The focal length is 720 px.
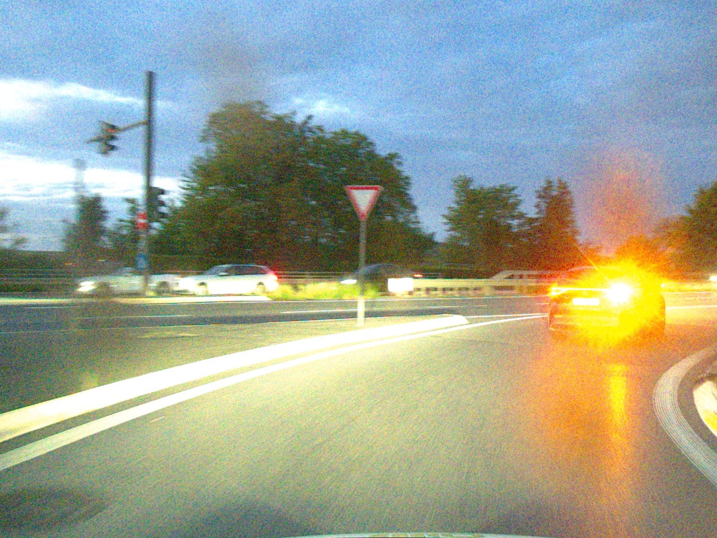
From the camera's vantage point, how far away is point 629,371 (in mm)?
11273

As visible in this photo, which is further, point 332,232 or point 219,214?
point 332,232

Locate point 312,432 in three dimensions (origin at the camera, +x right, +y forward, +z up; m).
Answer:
(-0.44, 6.81, -1.46)

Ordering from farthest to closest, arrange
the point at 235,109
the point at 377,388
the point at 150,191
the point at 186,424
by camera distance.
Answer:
the point at 235,109 → the point at 150,191 → the point at 377,388 → the point at 186,424

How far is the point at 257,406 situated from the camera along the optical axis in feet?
26.0

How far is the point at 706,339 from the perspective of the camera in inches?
650

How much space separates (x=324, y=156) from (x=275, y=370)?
4819 centimetres

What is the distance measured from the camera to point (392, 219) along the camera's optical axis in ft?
191

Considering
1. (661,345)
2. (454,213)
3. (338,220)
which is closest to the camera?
(661,345)

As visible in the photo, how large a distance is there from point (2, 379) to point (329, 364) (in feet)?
15.1

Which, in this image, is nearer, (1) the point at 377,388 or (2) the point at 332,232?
(1) the point at 377,388

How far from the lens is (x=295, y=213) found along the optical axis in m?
49.3

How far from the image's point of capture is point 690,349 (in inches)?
575

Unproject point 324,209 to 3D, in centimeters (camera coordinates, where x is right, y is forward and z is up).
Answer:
(-256, 5439, 429)

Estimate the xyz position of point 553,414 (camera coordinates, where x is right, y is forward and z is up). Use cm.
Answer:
(214, 787, -151)

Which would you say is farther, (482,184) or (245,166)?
(482,184)

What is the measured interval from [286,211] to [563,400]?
41616 mm

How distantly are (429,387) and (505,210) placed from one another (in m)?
67.7

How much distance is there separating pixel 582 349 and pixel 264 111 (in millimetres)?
42808

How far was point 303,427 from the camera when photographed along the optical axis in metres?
6.88

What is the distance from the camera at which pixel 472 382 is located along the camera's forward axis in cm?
985

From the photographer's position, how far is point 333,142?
5776 centimetres

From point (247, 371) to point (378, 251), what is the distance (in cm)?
5011
